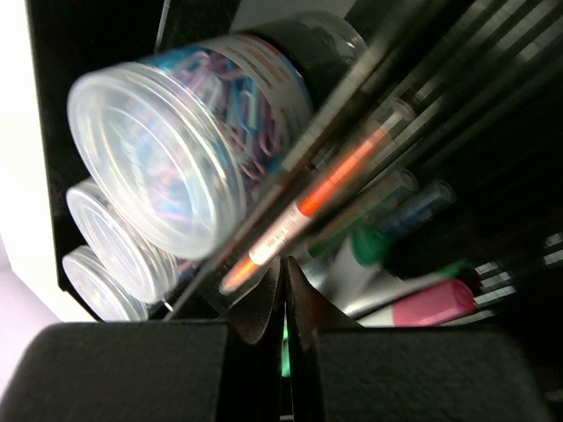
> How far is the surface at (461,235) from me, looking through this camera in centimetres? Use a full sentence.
The camera sees the surface at (461,235) at a depth of 10.7 cm.
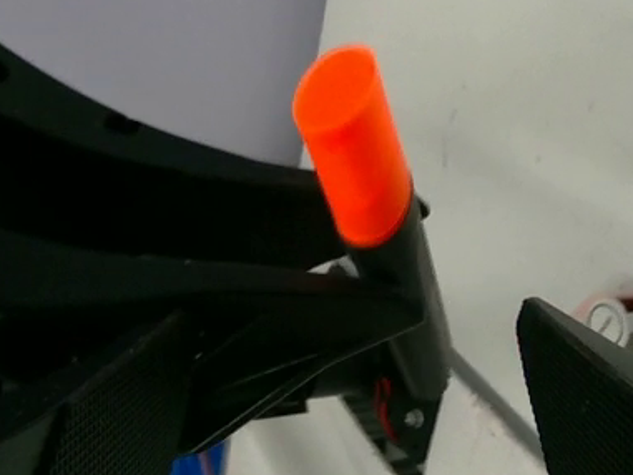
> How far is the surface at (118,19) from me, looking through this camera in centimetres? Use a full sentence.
The camera sees the surface at (118,19) at a depth of 63.6 cm.
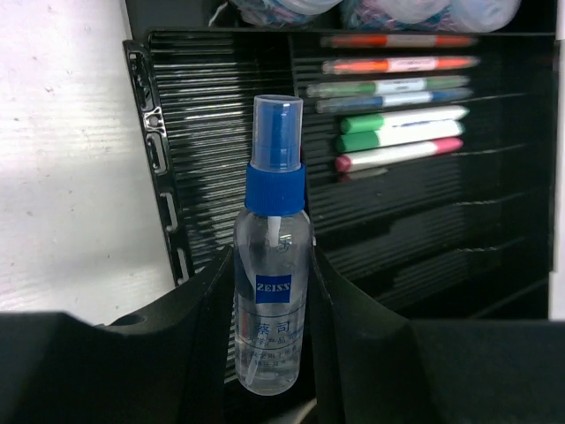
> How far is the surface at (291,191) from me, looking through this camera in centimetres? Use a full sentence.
The camera sees the surface at (291,191) at a depth of 12.2 cm.
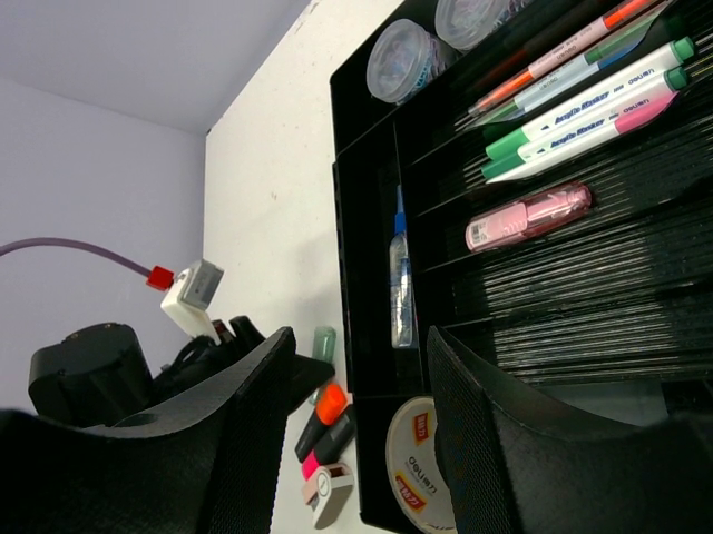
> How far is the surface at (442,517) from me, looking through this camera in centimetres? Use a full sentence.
The camera sees the surface at (442,517) at a depth of 28.2 cm.
